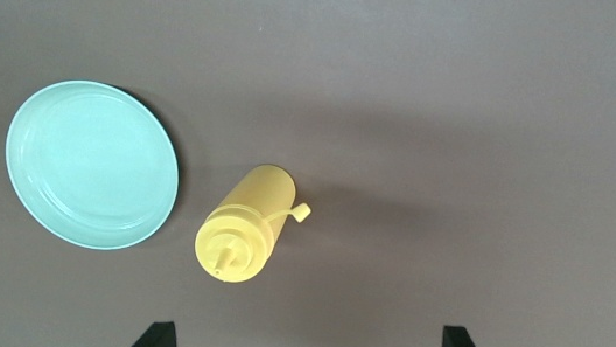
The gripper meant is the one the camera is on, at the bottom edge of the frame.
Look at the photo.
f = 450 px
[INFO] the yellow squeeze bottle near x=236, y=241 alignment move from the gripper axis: 7.5 centimeters to the left; 2.2 centimeters down.
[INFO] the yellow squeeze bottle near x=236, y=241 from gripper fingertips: 21.9 centimeters.
